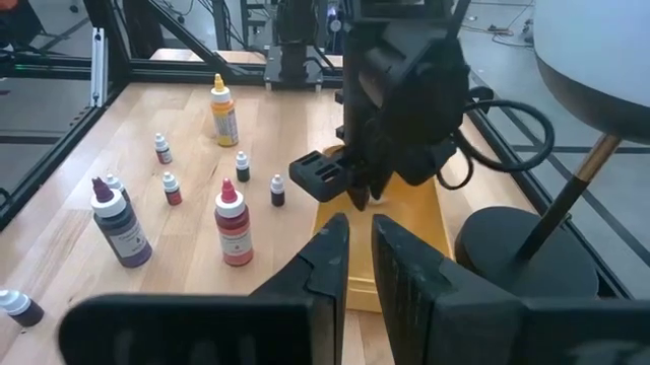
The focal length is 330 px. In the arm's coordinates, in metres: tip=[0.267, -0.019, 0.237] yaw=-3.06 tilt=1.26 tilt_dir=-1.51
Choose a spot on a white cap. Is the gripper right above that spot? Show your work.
White cap: pixel (18, 298)
Where the gripper would land: below the image
Offset right in the image ≈ -0.277 m
Offset up in the image ≈ 0.093 m
Image right, in the arm's axes = (cos(yaw), sin(yaw)) = (cos(-3.06), sin(-3.06)) = (-0.997, -0.082)
Image up, in the arm's axes = (-sin(yaw), cos(yaw)) = (0.082, -0.997)
Move = offset right × image right + offset up × image up = -0.277 × (-0.997, -0.082) + 0.093 × (0.082, -0.997) = (0.284, -0.070) m
New position = tip + move = (0.267, -0.019) + (0.284, -0.070) = (0.551, -0.089) m
Distance to move = √(0.284² + (-0.070)²) = 0.292 m
Lined up (within 0.02 m)? 0.292 ≥ 0.02, so no
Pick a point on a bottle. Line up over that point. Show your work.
Bottle: pixel (231, 211)
Where the gripper would land: below the image
Offset right in the image ≈ -0.092 m
Offset up in the image ≈ 0.160 m
Image right, in the arm's axes = (cos(yaw), sin(yaw)) = (cos(-3.06), sin(-3.06)) = (-0.997, -0.082)
Image up, in the arm's axes = (-sin(yaw), cos(yaw)) = (0.082, -0.997)
Move = offset right × image right + offset up × image up = -0.092 × (-0.997, -0.082) + 0.160 × (0.082, -0.997) = (0.105, -0.152) m
New position = tip + move = (0.267, -0.019) + (0.105, -0.152) = (0.372, -0.171) m
Distance to move = √(0.105² + (-0.152)²) = 0.185 m
Lined up before the move (within 0.02 m)? 0.185 ≥ 0.02, so no
